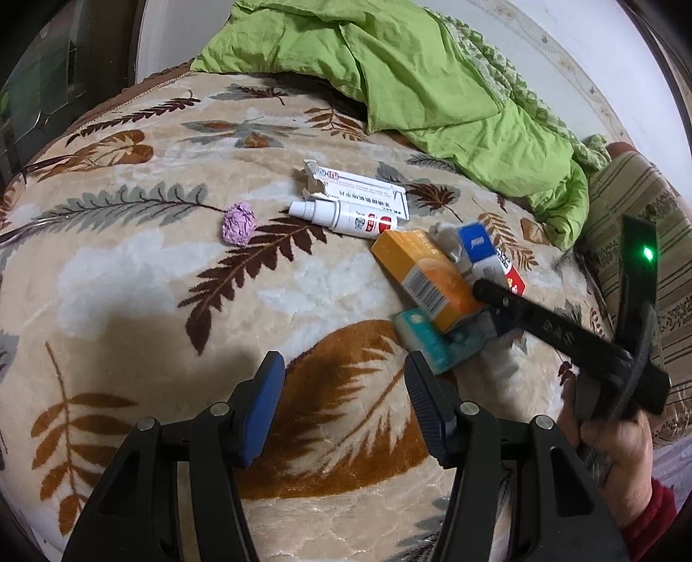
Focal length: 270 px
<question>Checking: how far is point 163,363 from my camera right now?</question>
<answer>12.2 centimetres</answer>
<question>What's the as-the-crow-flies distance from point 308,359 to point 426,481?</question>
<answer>11.4 centimetres</answer>
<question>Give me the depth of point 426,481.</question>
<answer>13.4 centimetres</answer>
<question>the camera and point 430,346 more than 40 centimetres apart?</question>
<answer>no</answer>
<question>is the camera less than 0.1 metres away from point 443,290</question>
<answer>no</answer>
